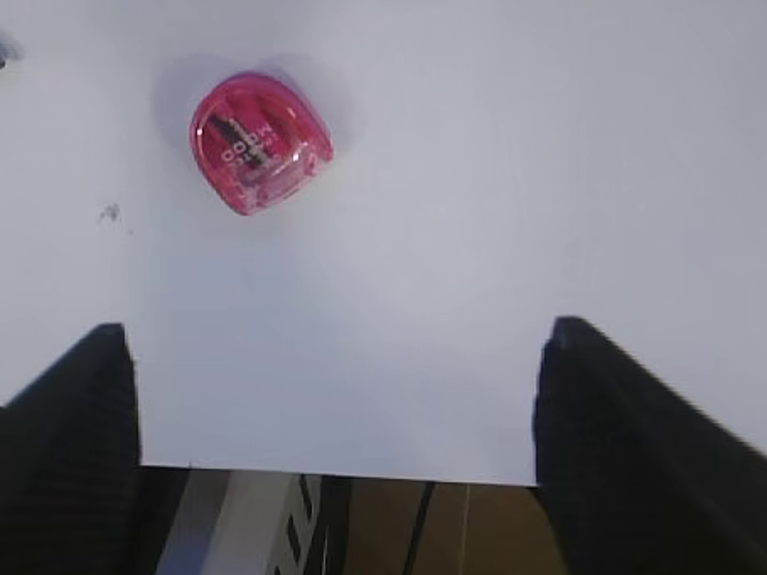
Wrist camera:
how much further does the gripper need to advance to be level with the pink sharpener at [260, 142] 5.2in.
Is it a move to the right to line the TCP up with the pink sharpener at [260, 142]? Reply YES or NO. NO.
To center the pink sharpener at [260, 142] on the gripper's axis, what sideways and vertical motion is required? Left by 0.7in, down by 0.9in.
